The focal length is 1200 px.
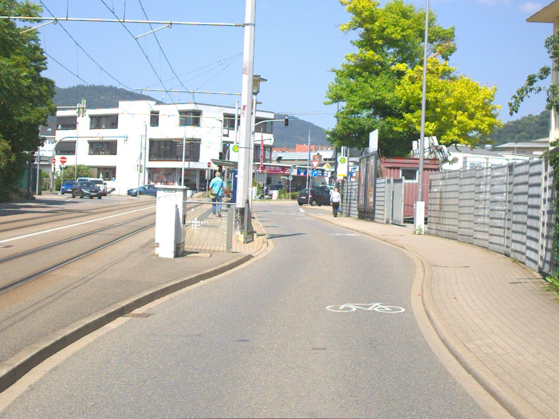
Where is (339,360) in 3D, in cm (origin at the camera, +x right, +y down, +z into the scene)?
(52, 130, 1044)

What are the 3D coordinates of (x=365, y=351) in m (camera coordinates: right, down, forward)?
(0.80, 1.31, 11.08)

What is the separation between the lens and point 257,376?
31.2ft

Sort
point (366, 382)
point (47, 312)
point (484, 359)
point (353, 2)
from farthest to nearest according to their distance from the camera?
point (353, 2) > point (47, 312) > point (484, 359) > point (366, 382)

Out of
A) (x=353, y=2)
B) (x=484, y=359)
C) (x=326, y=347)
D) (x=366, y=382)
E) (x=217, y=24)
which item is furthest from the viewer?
(x=353, y=2)

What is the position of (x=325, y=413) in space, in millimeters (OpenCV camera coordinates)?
(306, 1358, 8010)

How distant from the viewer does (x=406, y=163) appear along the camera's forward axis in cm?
5940

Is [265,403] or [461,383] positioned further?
[461,383]

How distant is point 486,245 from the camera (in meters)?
30.6

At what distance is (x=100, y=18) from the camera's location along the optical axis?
108ft

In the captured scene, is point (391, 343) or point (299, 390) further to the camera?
point (391, 343)

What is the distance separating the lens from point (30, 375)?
9167 millimetres

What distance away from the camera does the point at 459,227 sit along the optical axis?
1422 inches

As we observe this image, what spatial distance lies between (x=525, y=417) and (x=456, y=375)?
1.89 meters

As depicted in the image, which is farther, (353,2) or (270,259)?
(353,2)

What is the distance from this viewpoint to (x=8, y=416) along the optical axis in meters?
7.70

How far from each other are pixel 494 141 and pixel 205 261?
5353 cm

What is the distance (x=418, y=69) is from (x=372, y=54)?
3.04 meters

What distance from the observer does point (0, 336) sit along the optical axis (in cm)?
1063

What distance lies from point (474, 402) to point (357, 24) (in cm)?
6513

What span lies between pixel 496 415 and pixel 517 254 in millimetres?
19528

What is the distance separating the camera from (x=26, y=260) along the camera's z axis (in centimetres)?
2009

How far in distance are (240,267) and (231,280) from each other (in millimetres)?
2699
